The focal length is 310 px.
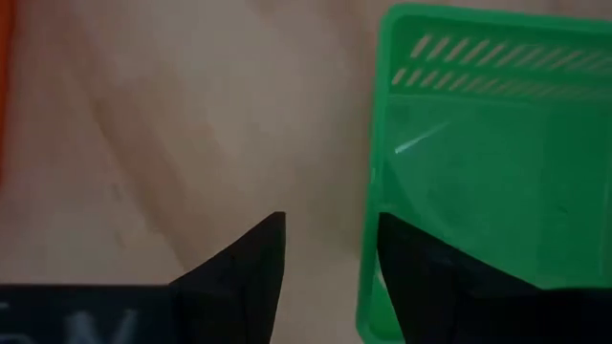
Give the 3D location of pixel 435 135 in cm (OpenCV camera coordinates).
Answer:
(6.6, -2.1, 15.9)

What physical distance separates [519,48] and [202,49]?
0.143m

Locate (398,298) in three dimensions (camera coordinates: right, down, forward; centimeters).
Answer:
(2.6, 3.5, 8.8)

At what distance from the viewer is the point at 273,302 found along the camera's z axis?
8.5cm

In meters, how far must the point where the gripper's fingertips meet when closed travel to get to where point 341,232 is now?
0.050

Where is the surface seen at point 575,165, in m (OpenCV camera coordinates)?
(0.141, -0.005, 0.162)

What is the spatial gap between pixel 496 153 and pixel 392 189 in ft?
0.192

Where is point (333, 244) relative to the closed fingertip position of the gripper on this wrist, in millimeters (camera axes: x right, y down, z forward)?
(3, 16, 48)

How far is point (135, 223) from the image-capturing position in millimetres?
153

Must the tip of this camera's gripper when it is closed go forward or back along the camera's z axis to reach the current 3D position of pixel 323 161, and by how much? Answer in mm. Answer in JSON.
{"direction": "forward", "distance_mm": 48}

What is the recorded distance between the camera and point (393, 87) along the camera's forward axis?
152 mm

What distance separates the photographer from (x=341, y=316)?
158 mm

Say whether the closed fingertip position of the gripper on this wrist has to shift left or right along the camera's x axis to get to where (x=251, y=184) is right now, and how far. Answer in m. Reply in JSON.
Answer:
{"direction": "left", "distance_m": 0.039}

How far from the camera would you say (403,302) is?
0.086 m

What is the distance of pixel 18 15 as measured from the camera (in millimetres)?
151

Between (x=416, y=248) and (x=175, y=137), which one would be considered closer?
(x=416, y=248)

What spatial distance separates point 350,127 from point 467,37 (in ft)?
0.208

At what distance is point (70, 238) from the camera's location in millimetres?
152

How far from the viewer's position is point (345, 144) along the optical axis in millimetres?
158

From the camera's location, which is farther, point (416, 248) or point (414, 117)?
point (414, 117)

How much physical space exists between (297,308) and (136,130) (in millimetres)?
121

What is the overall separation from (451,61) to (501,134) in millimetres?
54

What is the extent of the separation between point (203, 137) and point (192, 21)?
5.9 cm

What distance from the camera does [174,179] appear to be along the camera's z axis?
15.4 centimetres
